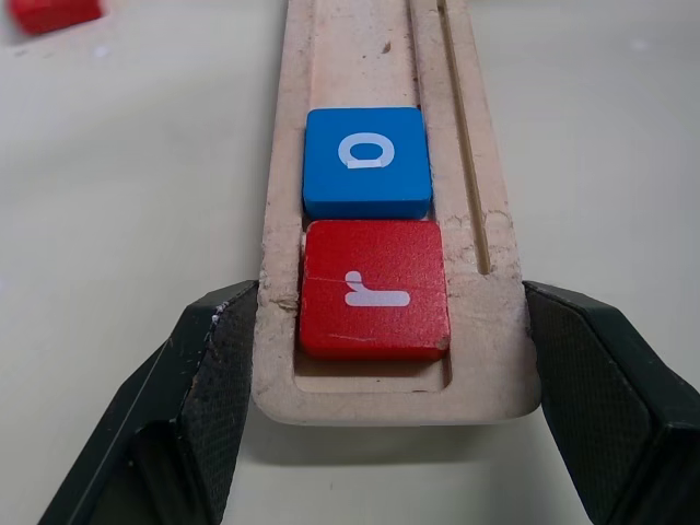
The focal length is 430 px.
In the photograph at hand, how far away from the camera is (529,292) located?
0.09 metres

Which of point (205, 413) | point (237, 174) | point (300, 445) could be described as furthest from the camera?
point (237, 174)

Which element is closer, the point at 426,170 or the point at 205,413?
the point at 205,413

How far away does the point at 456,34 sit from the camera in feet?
0.42

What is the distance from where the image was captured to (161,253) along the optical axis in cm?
11.1

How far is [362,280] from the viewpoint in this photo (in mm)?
94

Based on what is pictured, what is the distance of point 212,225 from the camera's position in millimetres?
115

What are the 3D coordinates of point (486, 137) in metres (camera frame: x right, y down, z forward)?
(0.035, -0.032, 0.110)

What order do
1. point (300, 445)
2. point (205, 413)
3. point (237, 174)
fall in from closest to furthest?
point (205, 413) → point (300, 445) → point (237, 174)

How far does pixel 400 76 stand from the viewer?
0.13 metres

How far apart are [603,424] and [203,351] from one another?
6.4 centimetres

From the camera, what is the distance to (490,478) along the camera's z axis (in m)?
0.09

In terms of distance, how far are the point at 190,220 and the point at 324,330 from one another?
0.05 meters

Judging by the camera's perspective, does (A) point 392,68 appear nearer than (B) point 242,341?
No

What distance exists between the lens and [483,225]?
100 millimetres

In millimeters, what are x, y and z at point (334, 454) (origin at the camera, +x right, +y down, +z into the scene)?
(-3, 39, 88)

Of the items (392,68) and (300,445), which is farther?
(392,68)

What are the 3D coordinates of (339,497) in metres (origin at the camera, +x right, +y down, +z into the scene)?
(-0.002, 0.046, 0.085)

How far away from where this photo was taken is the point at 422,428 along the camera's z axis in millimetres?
90

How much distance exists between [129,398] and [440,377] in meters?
0.06

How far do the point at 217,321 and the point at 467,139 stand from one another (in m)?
0.08

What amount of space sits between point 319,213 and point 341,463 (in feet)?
0.18
